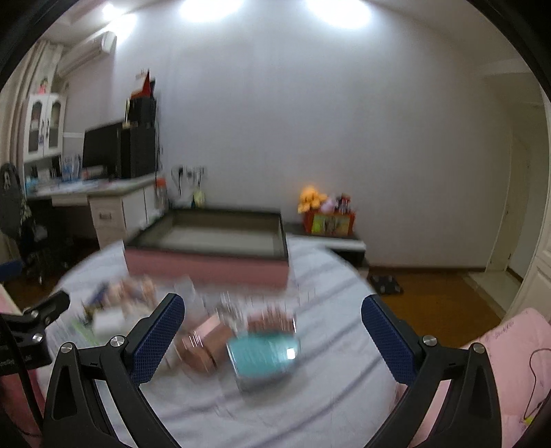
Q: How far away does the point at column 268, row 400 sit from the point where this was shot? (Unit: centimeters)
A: Depth: 14.7cm.
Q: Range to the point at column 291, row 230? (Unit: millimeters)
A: Around 1374mm.
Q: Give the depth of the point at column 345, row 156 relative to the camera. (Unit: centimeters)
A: 134.2cm.
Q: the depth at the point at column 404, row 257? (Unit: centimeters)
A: Approximately 164.3cm.
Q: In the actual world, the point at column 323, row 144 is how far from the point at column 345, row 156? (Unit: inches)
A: Just about 6.9in.
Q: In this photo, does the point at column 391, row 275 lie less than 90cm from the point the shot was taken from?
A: no
